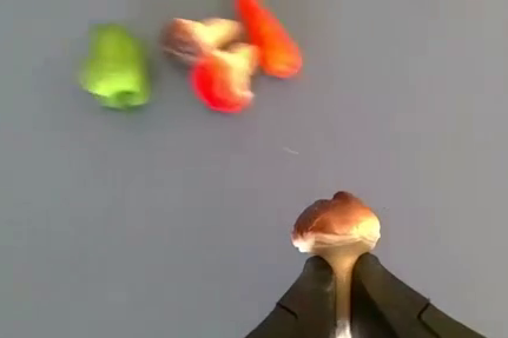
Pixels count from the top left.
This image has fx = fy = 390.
In which horizontal direction must the little green pepper be translated to be centred in the frame?
Right
Moving the little green pepper toward the brown-capped mushroom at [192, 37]: is that a move to the left or to the right in this view?
Right
From this view, does the little green pepper appear narrower than 6 centimetres? Return a boolean.
True
